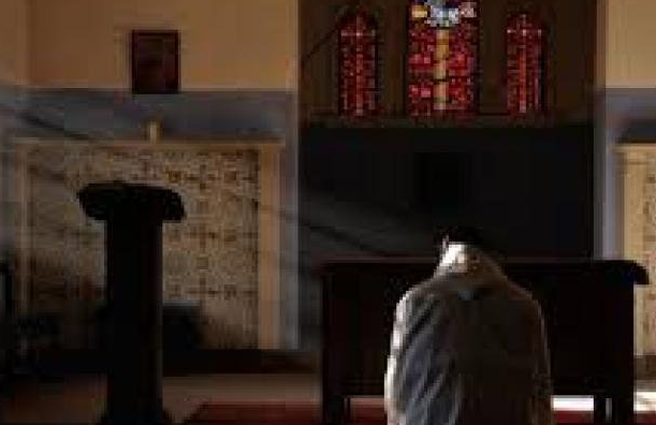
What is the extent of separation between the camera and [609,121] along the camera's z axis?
12.2 m

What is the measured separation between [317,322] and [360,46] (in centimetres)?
319

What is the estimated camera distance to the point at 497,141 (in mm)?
13764

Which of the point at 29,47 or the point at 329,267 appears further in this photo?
the point at 29,47

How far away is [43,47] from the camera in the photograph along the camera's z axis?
13083 mm

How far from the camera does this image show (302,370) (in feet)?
42.0

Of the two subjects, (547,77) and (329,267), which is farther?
(547,77)

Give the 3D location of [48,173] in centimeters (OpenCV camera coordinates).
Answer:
(-287, -40, 1282)

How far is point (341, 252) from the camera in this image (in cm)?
1349

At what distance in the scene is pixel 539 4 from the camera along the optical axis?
1392 centimetres

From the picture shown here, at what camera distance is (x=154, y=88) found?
42.7 ft

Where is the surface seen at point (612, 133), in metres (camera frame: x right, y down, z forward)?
(2.79, -0.77, 12.17)

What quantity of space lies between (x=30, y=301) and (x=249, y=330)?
7.41ft

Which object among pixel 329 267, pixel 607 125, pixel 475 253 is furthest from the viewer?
pixel 607 125

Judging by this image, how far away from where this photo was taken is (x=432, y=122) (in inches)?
544

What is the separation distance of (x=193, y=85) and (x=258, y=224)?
5.30 feet

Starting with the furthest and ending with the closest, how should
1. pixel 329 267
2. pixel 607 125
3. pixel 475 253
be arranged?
pixel 607 125
pixel 329 267
pixel 475 253

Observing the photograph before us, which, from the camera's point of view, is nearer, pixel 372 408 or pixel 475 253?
pixel 475 253

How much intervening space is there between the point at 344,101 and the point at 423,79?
932mm

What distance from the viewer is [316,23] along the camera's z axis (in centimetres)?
1374

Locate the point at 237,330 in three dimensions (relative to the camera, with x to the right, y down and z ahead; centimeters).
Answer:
(-93, 121, 1277)

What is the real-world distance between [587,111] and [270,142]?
3600mm

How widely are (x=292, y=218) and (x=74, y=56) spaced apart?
2841 mm
